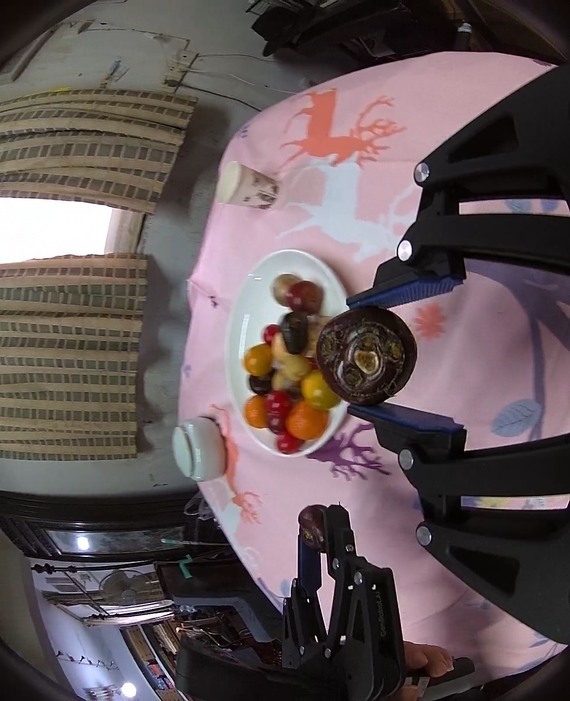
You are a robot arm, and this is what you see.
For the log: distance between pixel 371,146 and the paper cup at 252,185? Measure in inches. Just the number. 7
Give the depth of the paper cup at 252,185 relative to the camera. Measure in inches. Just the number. 13
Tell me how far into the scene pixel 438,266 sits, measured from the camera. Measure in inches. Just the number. 3
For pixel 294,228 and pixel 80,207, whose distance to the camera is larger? pixel 80,207
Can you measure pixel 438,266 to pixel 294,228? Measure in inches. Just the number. 12
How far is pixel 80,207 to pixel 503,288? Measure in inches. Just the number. 46
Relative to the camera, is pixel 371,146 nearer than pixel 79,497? Yes
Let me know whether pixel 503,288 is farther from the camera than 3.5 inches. Yes
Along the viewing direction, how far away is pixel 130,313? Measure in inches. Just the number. 32
